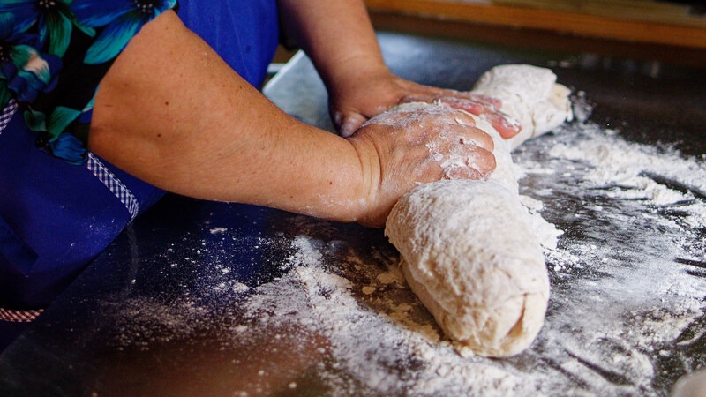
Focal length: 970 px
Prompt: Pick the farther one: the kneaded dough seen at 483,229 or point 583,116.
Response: point 583,116

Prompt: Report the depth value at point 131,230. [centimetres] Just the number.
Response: 122.7

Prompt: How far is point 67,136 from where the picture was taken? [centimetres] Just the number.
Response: 99.1

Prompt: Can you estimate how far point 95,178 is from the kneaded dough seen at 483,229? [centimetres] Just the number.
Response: 46.4

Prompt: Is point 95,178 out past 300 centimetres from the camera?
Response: nope

